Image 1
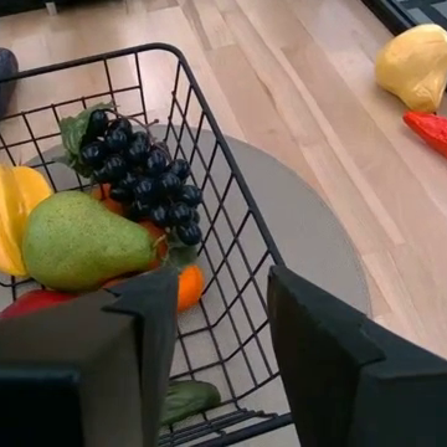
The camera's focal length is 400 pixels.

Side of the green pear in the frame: left.
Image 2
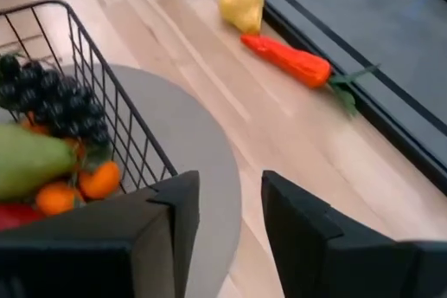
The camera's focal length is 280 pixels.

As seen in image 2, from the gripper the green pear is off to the left.
